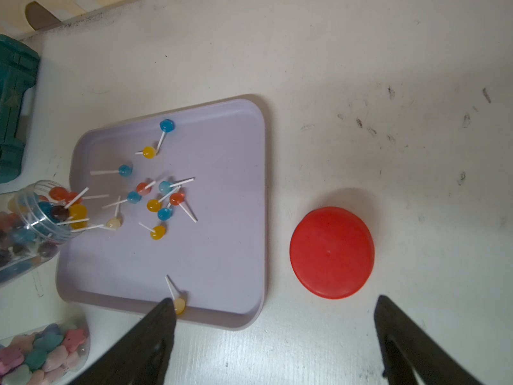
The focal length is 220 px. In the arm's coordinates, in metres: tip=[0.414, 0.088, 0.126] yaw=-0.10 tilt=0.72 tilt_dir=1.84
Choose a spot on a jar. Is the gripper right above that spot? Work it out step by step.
Jar: pixel (12, 234)
Spot straight below the gripper: (303, 277)
Gap right in the picture ≈ -0.281 m
Gap up in the picture ≈ 0.031 m
Picture right, in the arm's axes = (cos(yaw), sin(yaw)) = (cos(-0.10), sin(-0.10)) = (0.995, -0.100)
Picture up, in the arm's axes = (-sin(yaw), cos(yaw)) = (0.100, 0.995)
Move = gap right × picture right + gap up × picture up = -0.281 × (0.995, -0.100) + 0.031 × (0.100, 0.995) = (-0.276, 0.059) m
New position = tip + move = (0.414, 0.088) + (-0.276, 0.059) = (0.138, 0.147) m
Length of the move = √((-0.276)² + 0.059²) = 0.282 m
Lined up (within 0.02 m)? 0.282 ≥ 0.02, so no
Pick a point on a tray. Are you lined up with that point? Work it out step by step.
Tray: pixel (223, 240)
Spot straight below the gripper: (303, 277)
Gap right in the picture ≈ -0.090 m
Gap up in the picture ≈ 0.026 m
Picture right, in the arm's axes = (cos(yaw), sin(yaw)) = (cos(-0.10), sin(-0.10)) = (0.995, -0.100)
Picture up, in the arm's axes = (-sin(yaw), cos(yaw)) = (0.100, 0.995)
Move = gap right × picture right + gap up × picture up = -0.090 × (0.995, -0.100) + 0.026 × (0.100, 0.995) = (-0.087, 0.035) m
New position = tip + move = (0.414, 0.088) + (-0.087, 0.035) = (0.327, 0.123) m
Length of the move = √((-0.087)² + 0.035²) = 0.094 m
Lined up (within 0.02 m)? 0.094 ≥ 0.02, so no
